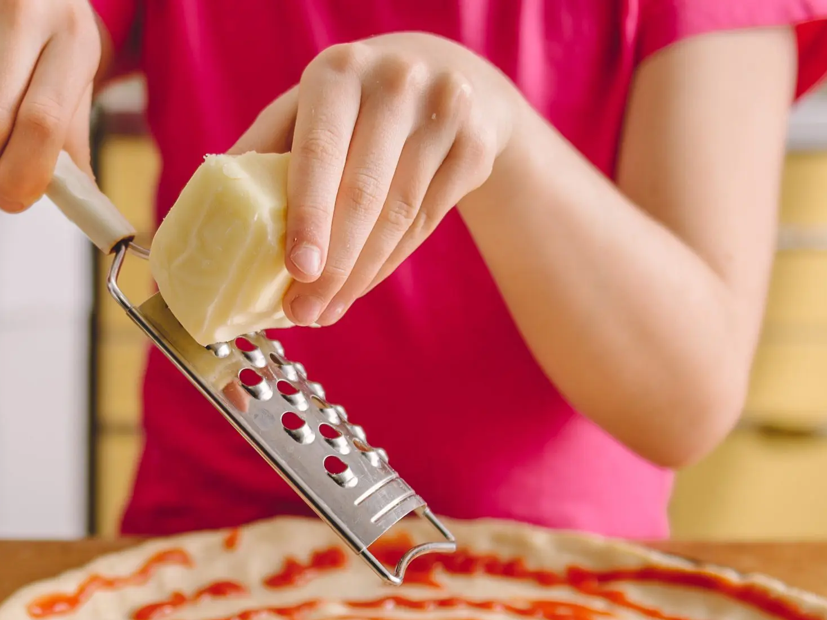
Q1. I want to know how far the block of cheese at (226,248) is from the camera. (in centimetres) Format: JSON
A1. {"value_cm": 70.3}

